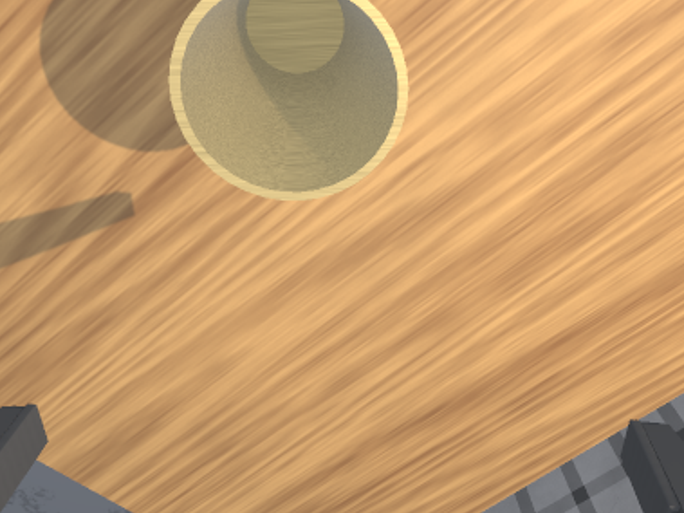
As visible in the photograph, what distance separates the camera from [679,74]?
11.34 inches

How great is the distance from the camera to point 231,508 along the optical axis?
431 mm

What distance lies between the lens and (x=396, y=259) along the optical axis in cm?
33.4

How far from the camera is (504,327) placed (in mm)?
364

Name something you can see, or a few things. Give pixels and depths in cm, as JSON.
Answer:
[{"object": "cup", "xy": [287, 83], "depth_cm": 26.5}]

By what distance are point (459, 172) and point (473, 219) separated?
0.095 ft

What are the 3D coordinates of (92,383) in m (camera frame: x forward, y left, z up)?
(0.367, 0.140, -0.072)

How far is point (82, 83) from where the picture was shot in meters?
0.279

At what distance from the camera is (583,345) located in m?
0.375

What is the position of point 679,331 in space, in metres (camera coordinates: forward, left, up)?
(0.373, -0.211, -0.047)

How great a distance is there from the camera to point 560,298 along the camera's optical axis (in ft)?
1.164

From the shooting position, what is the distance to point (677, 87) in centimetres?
29.1
